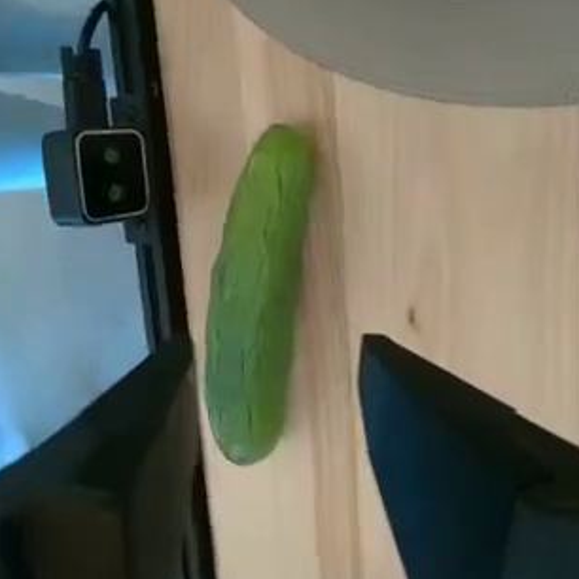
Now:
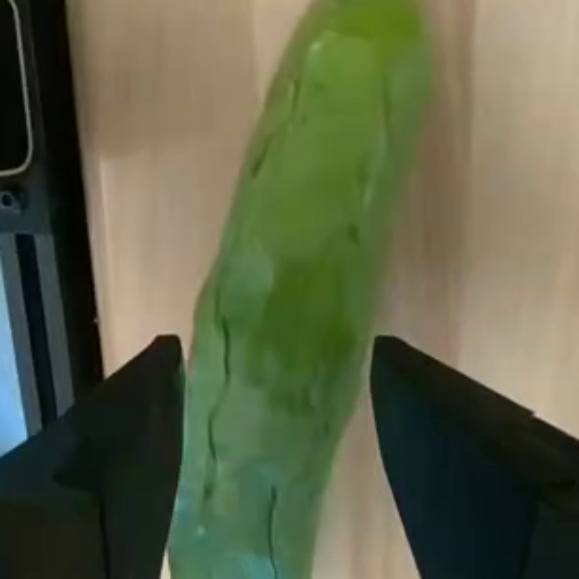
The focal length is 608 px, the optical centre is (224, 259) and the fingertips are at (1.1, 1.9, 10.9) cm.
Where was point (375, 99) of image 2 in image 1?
[276, 179]
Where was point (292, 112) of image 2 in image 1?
[244, 186]
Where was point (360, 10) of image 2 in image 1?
[272, 143]
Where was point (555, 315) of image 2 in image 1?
[387, 280]
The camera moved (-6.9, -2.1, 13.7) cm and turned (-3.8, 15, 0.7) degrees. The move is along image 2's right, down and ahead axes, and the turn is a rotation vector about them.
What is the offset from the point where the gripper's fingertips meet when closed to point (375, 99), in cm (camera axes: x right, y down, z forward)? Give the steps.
Same point in image 1: (276, 179)
Lens distortion: small
With the camera's turn undone = (276, 179) rotated by (3.8, -15, -0.7) degrees = (114, 136)
Shift in x = 114 − 375 = -261 px
Pixels from centre = 114 − 224 = -110 px
Depth = (focal length × move right − pixels from centre × move ahead) ÷ shift = (608 × (-6.9) − (-110) × 13.7) ÷ (-261) = (-4195.2 − (-1507)) ÷ (-261) = -2688.2 ÷ (-261) = 10.3 cm
Right of the camera = (x − centre x) × depth ÷ focal length = (375 − 224) × 10.3 ÷ 608 = 2.6 cm
Down from the camera = (y − centre y) × depth ÷ focal length = (99 − 259) × 10.3 ÷ 608 = -2.7 cm
Offset = (right, down, depth) − fingertips = (2.6, -2.7, 10.3) − (1.1, 1.9, 10.9) = (1.5, -4.6, -0.6) cm
If I closed now, would that point be between the fingertips? no
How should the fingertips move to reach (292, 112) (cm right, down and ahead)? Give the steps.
Same point in image 1: (244, 186)
Lens distortion: small
With the camera's turn undone = (244, 186) rotated by (3.8, -15, -0.7) degrees = (80, 143)
Shift in x = 80 − 292 = -212 px
Pixels from centre = 80 − 224 = -144 px
Depth = (focal length × move right − pixels from centre × move ahead) ÷ shift = (608 × (-6.9) − (-144) × 13.7) ÷ (-212) = (-4195.2 − (-1972.8)) ÷ (-212) = -2222.4 ÷ (-212) = 10.5 cm
Right of the camera = (x − centre x) × depth ÷ focal length = (292 − 224) × 10.5 ÷ 608 = 1.2 cm
Down from the camera = (y − centre y) × depth ÷ focal length = (112 − 259) × 10.5 ÷ 608 = -2.5 cm
Offset = (right, down, depth) − fingertips = (1.2, -2.5, 10.5) − (1.1, 1.9, 10.9) = (0.1, -4.4, -0.4) cm
If I closed now, would that point be between the fingertips? no
